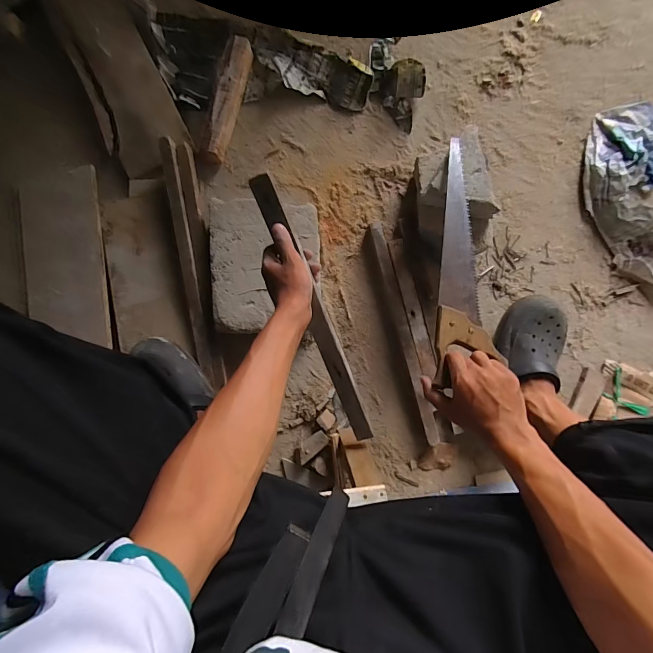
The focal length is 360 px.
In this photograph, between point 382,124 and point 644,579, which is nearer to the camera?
point 644,579

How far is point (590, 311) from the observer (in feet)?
2.345

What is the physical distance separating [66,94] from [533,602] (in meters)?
1.100

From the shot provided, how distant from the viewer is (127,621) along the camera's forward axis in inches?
7.43

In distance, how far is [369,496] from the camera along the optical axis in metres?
0.489

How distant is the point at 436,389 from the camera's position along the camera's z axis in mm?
486

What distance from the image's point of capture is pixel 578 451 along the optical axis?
46.3cm

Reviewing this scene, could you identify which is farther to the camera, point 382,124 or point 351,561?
point 382,124

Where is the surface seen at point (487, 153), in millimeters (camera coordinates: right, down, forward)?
(329, -354, 726)

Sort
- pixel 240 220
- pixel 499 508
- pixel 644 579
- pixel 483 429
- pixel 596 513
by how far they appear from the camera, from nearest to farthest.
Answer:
pixel 644 579, pixel 596 513, pixel 499 508, pixel 483 429, pixel 240 220

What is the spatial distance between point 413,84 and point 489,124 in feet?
0.585

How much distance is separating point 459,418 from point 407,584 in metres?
0.197

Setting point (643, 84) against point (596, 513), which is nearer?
point (596, 513)

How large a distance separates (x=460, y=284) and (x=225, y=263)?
410mm

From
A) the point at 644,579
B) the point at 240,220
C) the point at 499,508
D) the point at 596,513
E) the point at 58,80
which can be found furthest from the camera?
the point at 58,80

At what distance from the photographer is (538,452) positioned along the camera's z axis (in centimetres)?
38.2

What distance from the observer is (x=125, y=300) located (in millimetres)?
691

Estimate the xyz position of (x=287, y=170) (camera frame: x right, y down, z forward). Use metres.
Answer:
(-0.081, -0.323, 0.736)

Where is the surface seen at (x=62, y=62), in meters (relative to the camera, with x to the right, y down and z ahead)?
(-0.543, -0.542, 0.730)

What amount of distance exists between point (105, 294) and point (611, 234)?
100.8 centimetres

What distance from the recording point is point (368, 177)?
73.6cm

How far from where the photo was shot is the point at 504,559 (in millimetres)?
339

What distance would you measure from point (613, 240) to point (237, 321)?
0.762 metres
